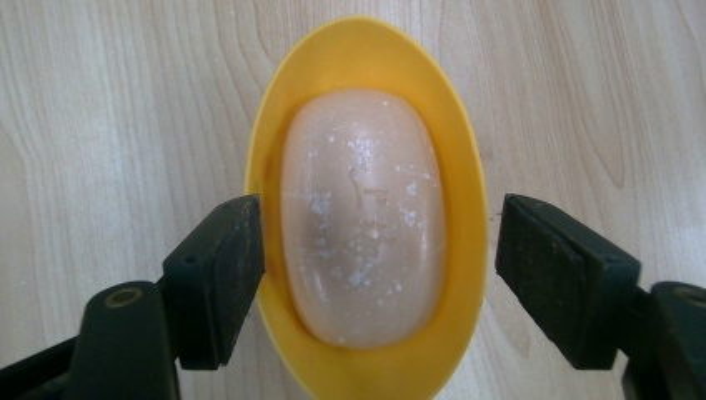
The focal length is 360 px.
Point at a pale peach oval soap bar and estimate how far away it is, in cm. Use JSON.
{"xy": [362, 185], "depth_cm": 9.7}
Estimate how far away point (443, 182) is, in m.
0.104
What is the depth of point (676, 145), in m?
0.174
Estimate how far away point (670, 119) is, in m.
0.175
